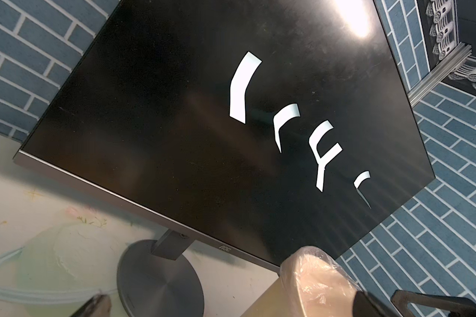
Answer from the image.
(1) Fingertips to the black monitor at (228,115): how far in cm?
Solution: 21.6
